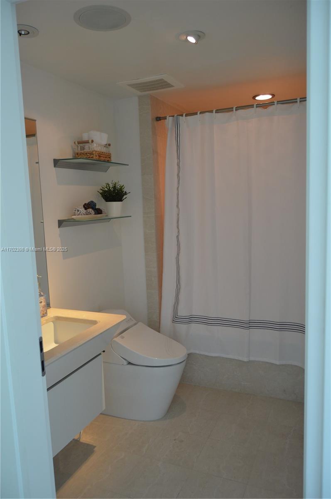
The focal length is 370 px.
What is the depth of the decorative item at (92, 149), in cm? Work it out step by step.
Endpoints: (73, 147), (111, 152)
True size ≈ 26.0 cm
Apparent size = √((111 − 73)² + (152 − 147)²) = 38 px
Depth = focal length × true size / apparent size = 370 × 26.0 / 38 = 253.2 cm
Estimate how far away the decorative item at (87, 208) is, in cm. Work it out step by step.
Endpoints: (73, 213), (105, 213)
True size ≈ 21.9 cm
Apparent size = 105 − 73 = 32 px
Depth = focal length × true size / apparent size = 370 × 21.9 / 32 = 253.2 cm
